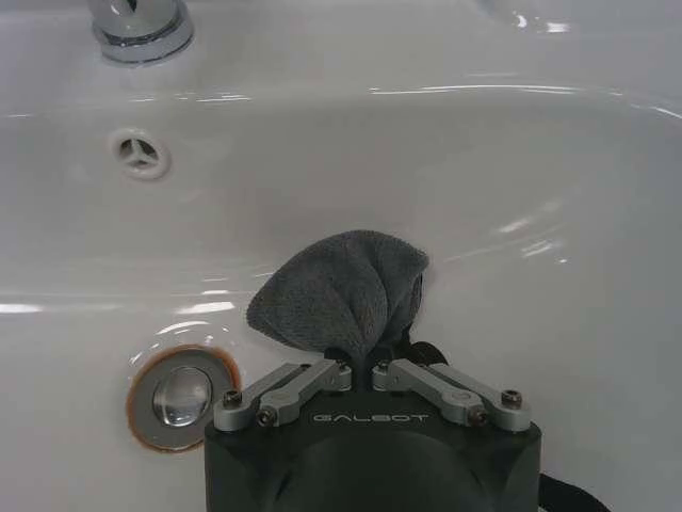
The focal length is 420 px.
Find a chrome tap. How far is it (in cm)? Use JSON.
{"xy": [135, 31], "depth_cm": 20.5}
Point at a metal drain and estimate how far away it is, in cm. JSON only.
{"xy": [143, 157], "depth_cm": 21.1}
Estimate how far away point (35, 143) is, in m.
0.206
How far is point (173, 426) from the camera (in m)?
0.239
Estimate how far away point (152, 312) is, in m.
0.263
